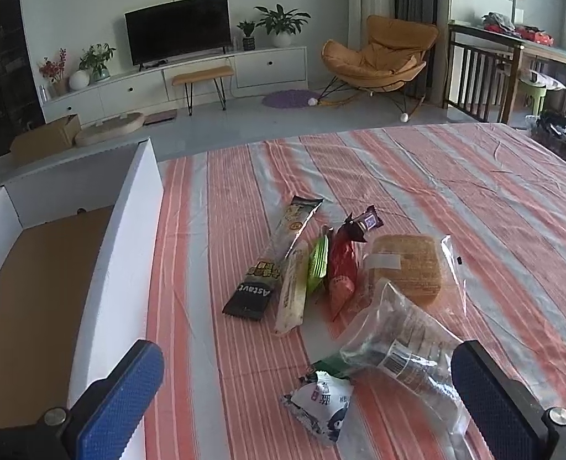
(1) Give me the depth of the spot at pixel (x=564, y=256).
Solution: 36cm
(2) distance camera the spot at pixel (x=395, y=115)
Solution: 214cm
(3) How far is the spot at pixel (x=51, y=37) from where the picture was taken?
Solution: 211cm
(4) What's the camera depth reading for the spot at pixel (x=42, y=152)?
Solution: 227cm
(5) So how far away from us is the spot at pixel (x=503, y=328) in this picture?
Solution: 29cm
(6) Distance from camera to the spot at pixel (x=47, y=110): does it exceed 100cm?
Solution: yes
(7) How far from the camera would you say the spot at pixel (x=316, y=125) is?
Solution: 207cm
